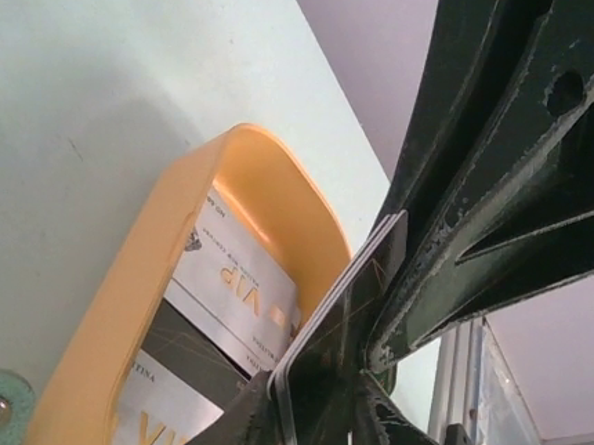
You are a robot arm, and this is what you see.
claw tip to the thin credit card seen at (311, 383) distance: 0.9 cm
